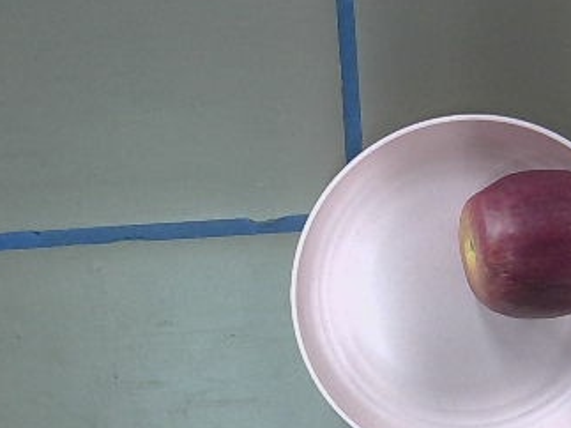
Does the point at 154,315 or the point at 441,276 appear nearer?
the point at 441,276

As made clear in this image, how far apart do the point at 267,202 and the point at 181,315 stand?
0.085m

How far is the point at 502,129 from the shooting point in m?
0.435

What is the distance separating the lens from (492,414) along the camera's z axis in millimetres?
461

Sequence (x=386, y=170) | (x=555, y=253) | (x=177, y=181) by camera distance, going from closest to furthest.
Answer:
(x=555, y=253), (x=386, y=170), (x=177, y=181)

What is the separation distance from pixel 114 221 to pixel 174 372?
9.5 cm

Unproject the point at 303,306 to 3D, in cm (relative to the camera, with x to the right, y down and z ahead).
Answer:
(1.0, 5.2, 45.7)

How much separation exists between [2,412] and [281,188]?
219 millimetres

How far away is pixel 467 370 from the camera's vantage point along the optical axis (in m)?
0.464

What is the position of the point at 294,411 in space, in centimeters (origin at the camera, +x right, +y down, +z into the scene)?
(0.5, 11.7, 48.7)

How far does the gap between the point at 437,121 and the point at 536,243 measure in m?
0.091

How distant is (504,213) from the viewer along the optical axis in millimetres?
392

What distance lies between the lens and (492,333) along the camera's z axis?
0.460m

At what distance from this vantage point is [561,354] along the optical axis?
45.5 cm

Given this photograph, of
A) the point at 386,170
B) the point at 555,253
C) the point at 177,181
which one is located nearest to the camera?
the point at 555,253

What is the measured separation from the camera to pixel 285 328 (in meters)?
0.483

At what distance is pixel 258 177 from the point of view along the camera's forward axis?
478 mm

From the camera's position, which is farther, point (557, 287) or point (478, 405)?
point (478, 405)

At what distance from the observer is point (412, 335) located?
18.35 inches

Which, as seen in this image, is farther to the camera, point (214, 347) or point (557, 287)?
point (214, 347)

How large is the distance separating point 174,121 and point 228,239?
7.4 cm

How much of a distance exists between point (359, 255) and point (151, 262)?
4.82 inches

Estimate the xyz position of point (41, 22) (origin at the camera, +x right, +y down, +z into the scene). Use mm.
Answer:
(-136, -107, 485)
